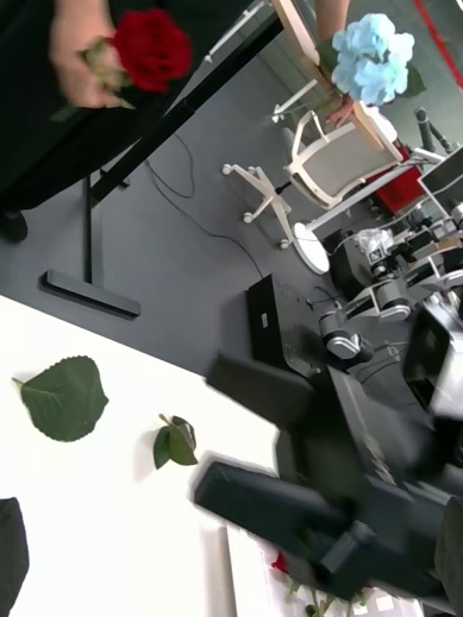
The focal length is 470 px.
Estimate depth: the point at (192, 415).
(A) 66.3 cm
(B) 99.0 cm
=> A
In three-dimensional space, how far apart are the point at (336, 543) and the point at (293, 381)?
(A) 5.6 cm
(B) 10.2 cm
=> B
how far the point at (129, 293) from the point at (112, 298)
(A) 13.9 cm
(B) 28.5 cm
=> A
